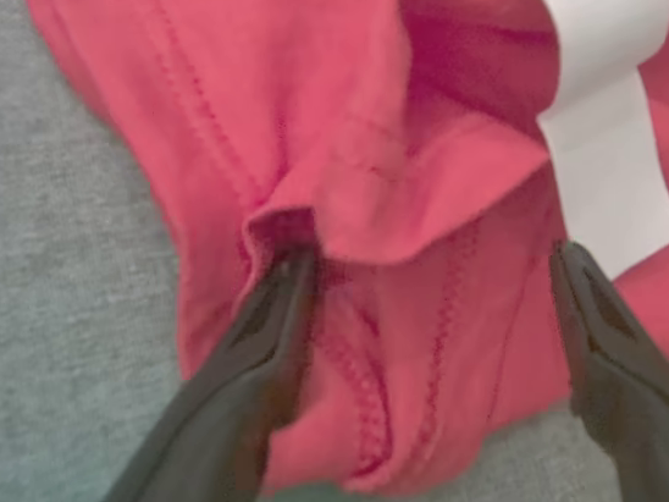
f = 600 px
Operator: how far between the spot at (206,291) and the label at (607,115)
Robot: They're about 7.3 centimetres apart.
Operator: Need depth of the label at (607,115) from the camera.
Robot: That's 9.7 centimetres.
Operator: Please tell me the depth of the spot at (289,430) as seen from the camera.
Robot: Close to 8.7 centimetres.
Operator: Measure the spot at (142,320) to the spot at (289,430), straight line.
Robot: Approximately 3.0 centimetres.
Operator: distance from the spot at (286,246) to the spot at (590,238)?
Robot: 5.3 centimetres or so.
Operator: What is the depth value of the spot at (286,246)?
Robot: 9.7 centimetres or so.
